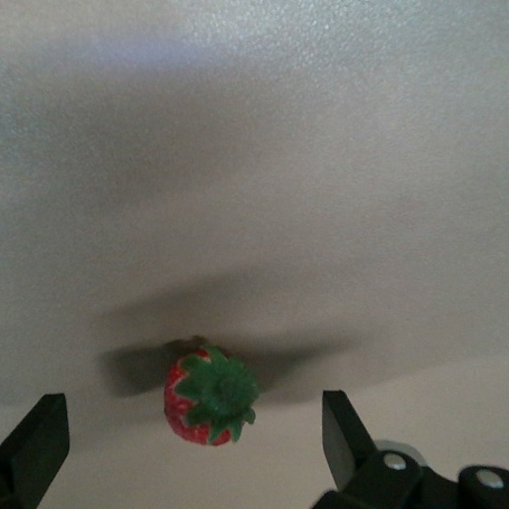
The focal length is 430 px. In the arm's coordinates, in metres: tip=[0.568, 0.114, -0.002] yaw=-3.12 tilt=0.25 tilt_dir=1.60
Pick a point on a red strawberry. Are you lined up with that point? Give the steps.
Red strawberry: at (210, 390)
Going straight down, the gripper lands at: (195, 399)
Gap right in the image ≈ 0.006 m
Gap up in the image ≈ 0.017 m
Image right, in the arm's axes = (cos(yaw), sin(yaw)) = (cos(-3.12), sin(-3.12)) = (-1.000, -0.022)
Image up, in the arm's axes = (-sin(yaw), cos(yaw)) = (0.022, -1.000)
Move = gap right × image right + gap up × image up = 0.006 × (-1.000, -0.022) + 0.017 × (0.022, -1.000) = (-0.006, -0.017) m
New position = tip + move = (0.568, 0.114) + (-0.006, -0.017) = (0.562, 0.097) m
Length of the move = √((-0.006)² + (-0.017)²) = 0.018 m
Lined up (within 0.02 m)? 0.018 < 0.02, so yes
